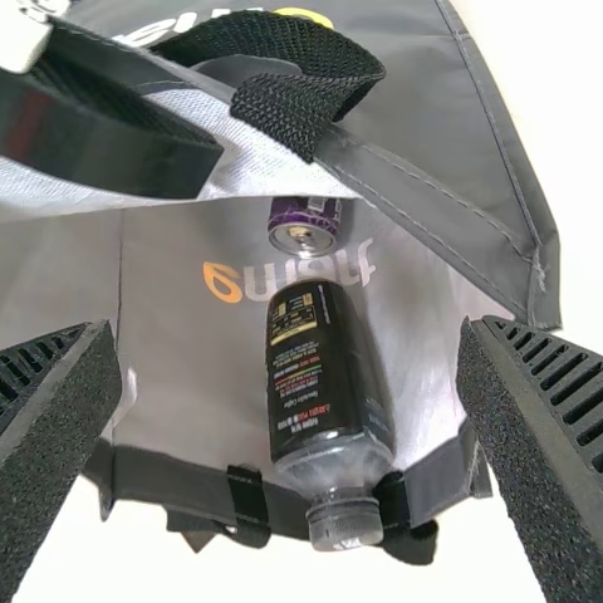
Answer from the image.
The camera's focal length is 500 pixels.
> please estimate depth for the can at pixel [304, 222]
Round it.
35 cm
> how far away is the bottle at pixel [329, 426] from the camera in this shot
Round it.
28 cm
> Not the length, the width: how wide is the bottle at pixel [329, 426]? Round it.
7 cm
